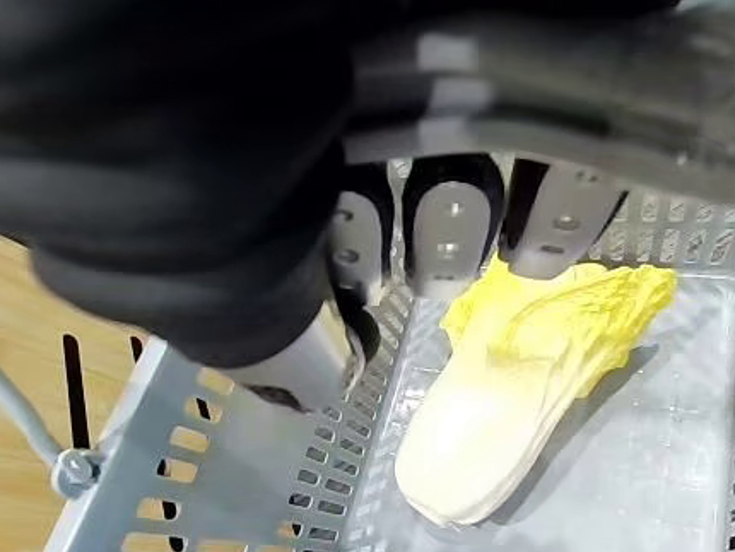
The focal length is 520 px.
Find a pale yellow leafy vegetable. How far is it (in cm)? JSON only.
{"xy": [523, 349], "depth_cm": 27.5}
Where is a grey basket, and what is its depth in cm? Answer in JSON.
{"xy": [705, 542], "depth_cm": 25.0}
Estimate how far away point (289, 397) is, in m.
0.104
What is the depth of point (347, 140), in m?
0.068
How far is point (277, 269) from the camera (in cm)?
6.5
